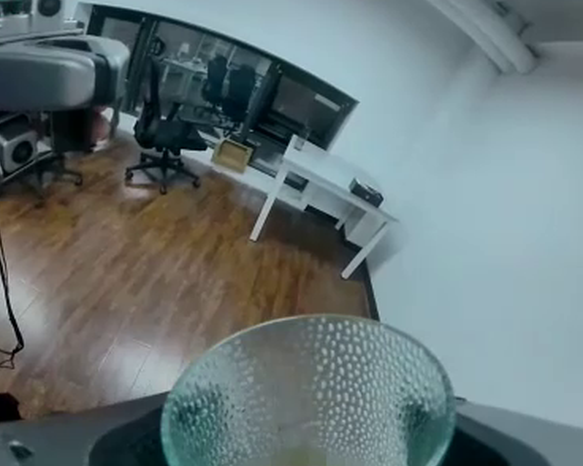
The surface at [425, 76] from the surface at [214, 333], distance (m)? 2.725
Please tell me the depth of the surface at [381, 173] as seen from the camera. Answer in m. 2.465
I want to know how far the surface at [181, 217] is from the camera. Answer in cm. 182.1
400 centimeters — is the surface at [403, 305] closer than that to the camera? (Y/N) Y.
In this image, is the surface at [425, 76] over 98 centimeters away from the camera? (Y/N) Y.
